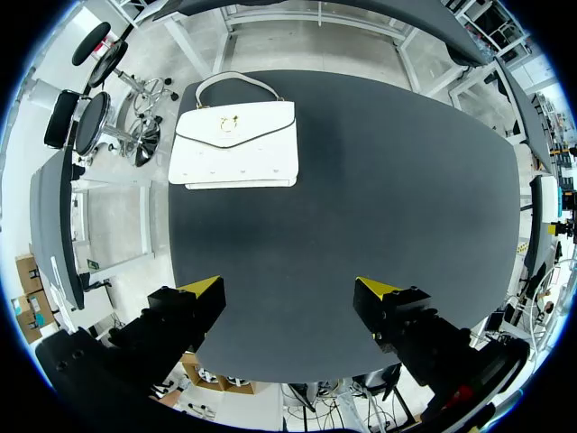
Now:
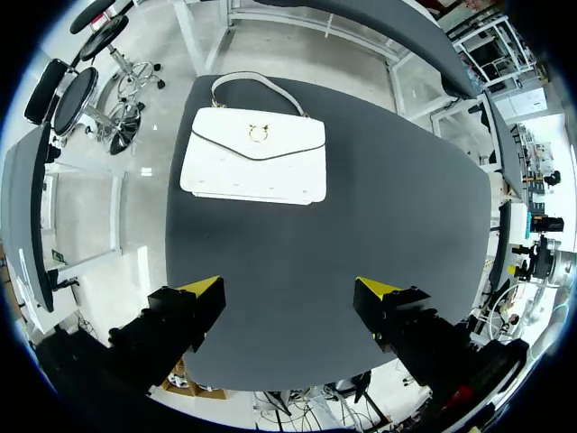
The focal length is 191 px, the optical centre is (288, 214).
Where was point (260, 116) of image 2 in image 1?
[230, 109]
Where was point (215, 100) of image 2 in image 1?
[200, 103]
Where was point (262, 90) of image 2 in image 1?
[243, 86]
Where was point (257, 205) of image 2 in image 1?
[243, 191]
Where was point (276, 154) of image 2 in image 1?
[245, 139]
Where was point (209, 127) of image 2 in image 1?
[189, 127]
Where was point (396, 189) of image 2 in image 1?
[396, 162]
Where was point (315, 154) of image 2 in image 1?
[285, 134]
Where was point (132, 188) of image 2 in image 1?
[159, 195]
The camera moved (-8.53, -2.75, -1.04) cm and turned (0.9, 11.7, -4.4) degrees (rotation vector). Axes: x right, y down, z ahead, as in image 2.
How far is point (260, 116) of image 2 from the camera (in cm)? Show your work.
Same point in image 1: (230, 109)
Lens distortion: too large to triangulate
Depth by eye ≈ 24.4 cm
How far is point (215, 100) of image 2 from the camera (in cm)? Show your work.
Same point in image 1: (200, 103)
Lens distortion: too large to triangulate
Depth by eye ≈ 28.2 cm
